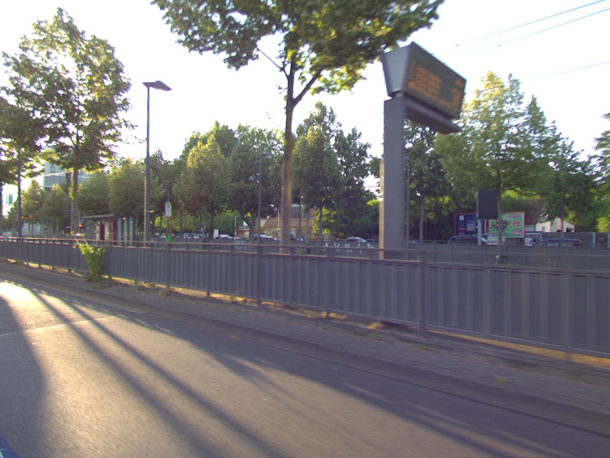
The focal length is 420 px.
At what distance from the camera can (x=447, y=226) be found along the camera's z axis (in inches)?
1945

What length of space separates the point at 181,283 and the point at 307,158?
14.6 metres

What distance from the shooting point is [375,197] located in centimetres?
3277

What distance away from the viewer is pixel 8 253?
17.0 metres

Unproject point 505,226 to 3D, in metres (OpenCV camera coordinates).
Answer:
(21.77, -0.27, 44.57)

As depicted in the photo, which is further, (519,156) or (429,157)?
(429,157)

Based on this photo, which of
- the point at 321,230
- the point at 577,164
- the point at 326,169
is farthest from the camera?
the point at 321,230

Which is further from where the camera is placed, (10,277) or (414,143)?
(414,143)

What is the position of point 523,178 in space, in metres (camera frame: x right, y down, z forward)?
(7.45, -1.68, 13.97)

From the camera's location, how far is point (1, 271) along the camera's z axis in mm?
14879

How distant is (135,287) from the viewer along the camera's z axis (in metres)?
9.32

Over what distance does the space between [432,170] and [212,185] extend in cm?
1615

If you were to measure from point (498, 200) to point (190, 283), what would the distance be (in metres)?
24.1

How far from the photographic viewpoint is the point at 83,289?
31.9 feet

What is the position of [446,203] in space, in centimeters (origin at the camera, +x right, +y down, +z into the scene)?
(1540, -274, 4493)

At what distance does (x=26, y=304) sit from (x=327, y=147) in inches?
634

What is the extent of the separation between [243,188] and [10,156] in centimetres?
2293

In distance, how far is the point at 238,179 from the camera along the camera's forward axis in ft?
139

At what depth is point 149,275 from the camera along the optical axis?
9164 mm

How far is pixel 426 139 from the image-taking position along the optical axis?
2973cm

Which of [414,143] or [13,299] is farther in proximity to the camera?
[414,143]

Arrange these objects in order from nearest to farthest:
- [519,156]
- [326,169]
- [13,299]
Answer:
[13,299], [519,156], [326,169]

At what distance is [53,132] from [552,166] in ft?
52.8
